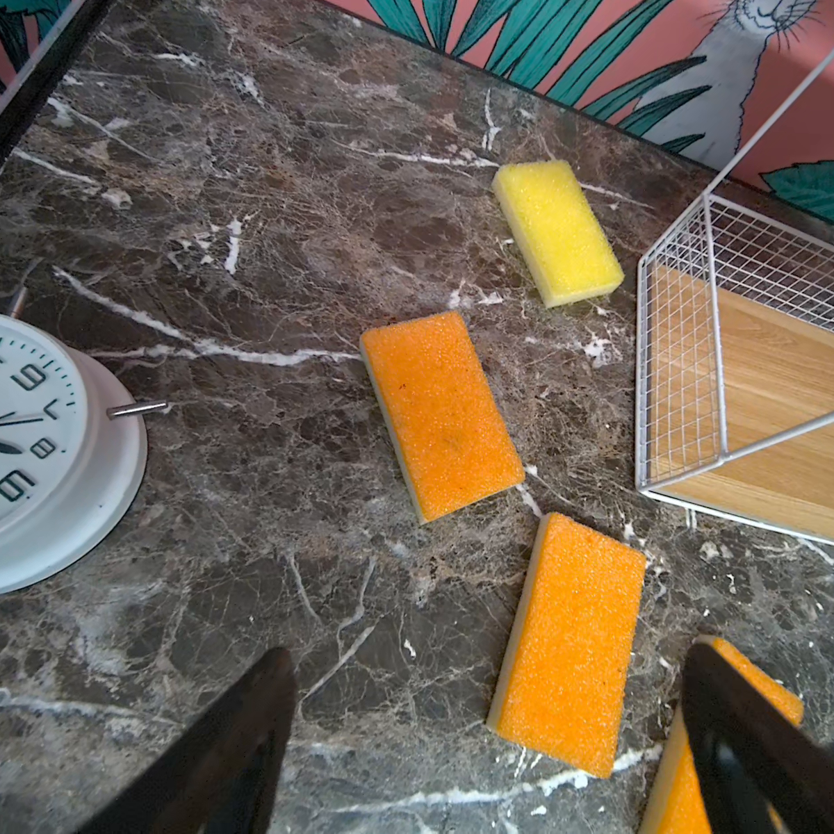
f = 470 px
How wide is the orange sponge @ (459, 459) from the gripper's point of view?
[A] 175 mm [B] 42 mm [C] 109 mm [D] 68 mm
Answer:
D
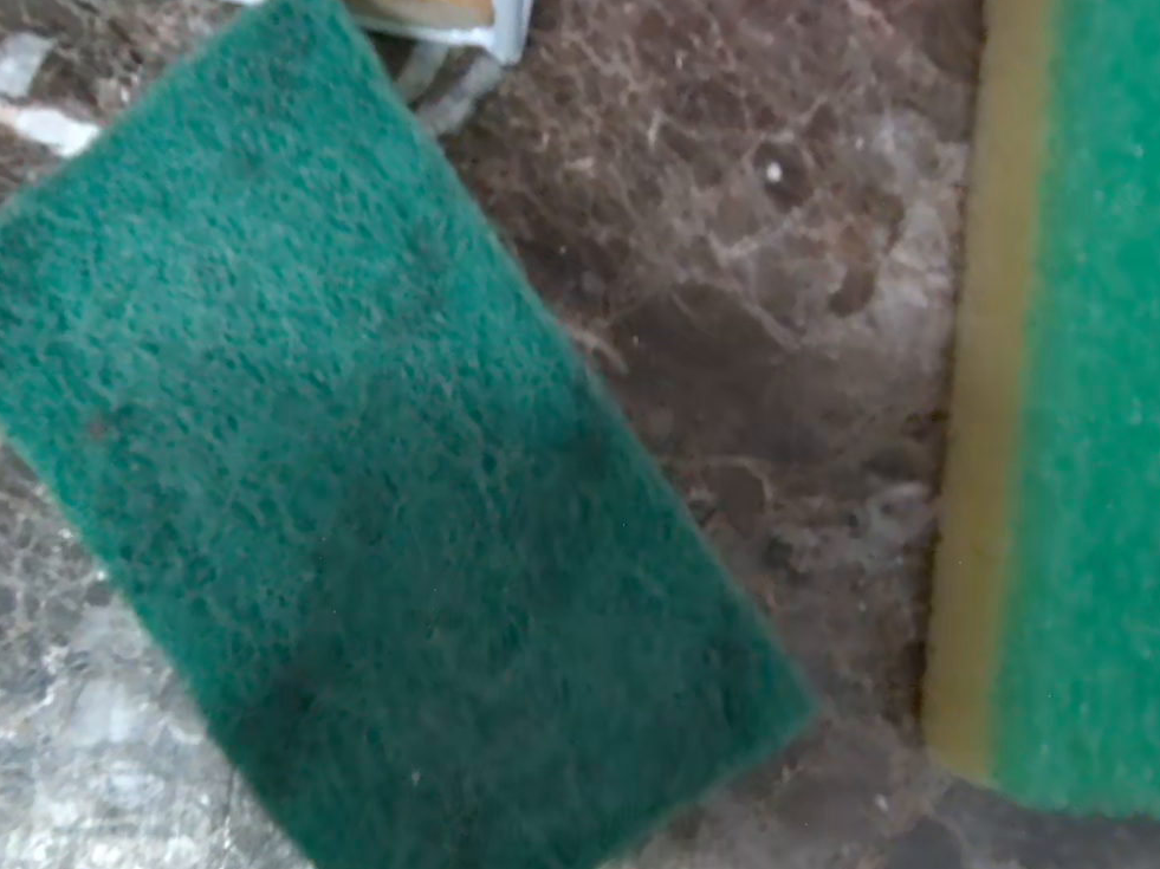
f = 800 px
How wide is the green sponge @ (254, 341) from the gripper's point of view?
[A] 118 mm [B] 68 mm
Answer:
B
